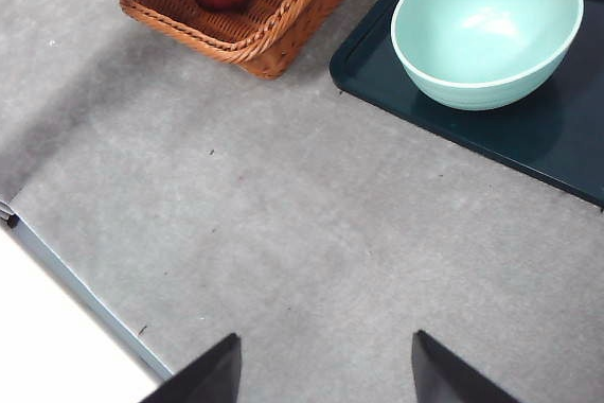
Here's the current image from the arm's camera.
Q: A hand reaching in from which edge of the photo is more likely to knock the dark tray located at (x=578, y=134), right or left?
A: right
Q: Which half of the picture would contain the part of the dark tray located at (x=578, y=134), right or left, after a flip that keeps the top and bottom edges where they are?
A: left
